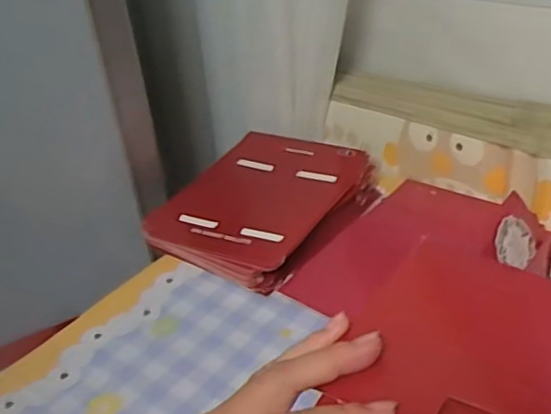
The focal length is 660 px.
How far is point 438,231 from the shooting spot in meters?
0.860

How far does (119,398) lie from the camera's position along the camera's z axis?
2.104 feet

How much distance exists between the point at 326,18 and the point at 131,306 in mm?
435

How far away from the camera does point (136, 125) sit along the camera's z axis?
0.842m

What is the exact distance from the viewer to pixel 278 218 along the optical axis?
0.789 metres

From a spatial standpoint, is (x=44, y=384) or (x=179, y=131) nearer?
(x=44, y=384)

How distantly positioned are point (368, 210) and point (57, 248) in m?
0.532

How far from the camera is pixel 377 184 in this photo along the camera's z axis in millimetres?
898

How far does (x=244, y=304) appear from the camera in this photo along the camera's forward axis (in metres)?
0.720

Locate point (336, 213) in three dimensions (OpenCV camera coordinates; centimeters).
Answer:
(7.4, 0.8, 79.7)

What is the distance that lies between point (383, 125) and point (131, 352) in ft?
1.492

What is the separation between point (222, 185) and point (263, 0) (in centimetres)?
26.1

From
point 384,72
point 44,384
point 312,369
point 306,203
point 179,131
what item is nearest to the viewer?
point 312,369

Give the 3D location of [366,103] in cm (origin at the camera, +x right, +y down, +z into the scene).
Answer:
(12.6, -14.4, 91.9)

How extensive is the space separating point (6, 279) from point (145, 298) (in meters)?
0.423

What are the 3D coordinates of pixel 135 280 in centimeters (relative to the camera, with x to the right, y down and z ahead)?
(-16.6, 8.7, 77.8)

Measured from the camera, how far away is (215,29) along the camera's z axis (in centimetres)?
97.0

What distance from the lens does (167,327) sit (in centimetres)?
71.0

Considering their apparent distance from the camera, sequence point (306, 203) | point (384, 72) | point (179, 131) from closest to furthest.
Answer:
point (306, 203) → point (384, 72) → point (179, 131)

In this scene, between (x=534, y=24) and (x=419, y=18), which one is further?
(x=419, y=18)

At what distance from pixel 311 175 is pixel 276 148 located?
8.5 centimetres

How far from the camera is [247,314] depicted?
2.338 ft
